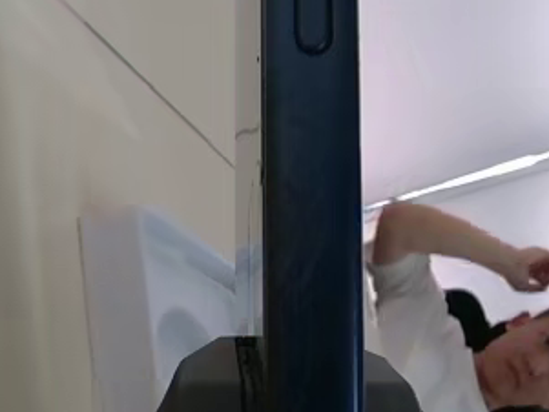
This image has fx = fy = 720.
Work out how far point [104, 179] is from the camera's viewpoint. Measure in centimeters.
Maybe 27 cm.
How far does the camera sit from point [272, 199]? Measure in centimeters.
I'd say 6 cm.
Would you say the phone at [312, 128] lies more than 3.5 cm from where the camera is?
yes
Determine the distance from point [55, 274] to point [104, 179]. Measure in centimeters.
Just about 6 cm.
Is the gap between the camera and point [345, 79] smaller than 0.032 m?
no
